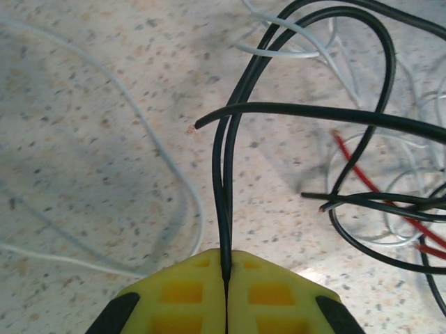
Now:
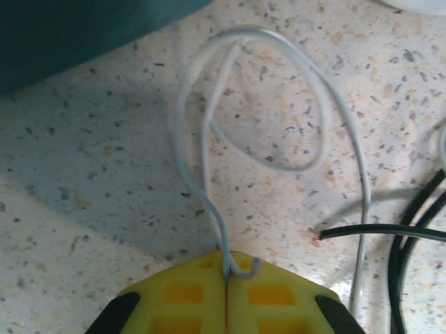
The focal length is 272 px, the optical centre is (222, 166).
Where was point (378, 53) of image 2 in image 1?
[124, 24]
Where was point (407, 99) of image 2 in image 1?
[158, 54]
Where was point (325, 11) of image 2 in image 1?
out of view
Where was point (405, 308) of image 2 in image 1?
[205, 221]
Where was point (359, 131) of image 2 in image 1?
[122, 84]
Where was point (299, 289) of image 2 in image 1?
on the gripper
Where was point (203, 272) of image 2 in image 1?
on the gripper
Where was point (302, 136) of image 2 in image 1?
[72, 96]
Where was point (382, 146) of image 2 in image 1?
[146, 93]
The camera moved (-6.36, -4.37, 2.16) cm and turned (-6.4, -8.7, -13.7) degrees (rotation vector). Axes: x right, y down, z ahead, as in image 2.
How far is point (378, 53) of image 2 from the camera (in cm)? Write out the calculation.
In image 1: (124, 24)
Lens distortion: small
Corrected for the turn = (124, 24) rotated by (6.4, 8.7, 13.7) degrees = (204, -27)
Parallax in x = 204 - 378 = -174 px
Pixels from centre = 204 - 222 = -18 px
Depth = (focal length * move right - pixels from centre * move ahead) / parallax = (272 * (-6.36) - (-18) * 2.16) / (-174) = (-1729.92 - (-38.88)) / (-174) = -1691.04 / (-174) = 9.7 cm
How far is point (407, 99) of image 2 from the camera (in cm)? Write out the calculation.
In image 1: (158, 54)
Lens distortion: small
Corrected for the turn = (158, 54) rotated by (6.4, 8.7, 13.7) degrees = (231, 11)
Parallax in x = 231 - 407 = -176 px
Pixels from centre = 231 - 222 = 9 px
Depth = (focal length * move right - pixels from centre * move ahead) / parallax = (272 * (-6.36) - 9 * 2.16) / (-176) = (-1729.92 - 19.44) / (-176) = -1749.36 / (-176) = 9.9 cm
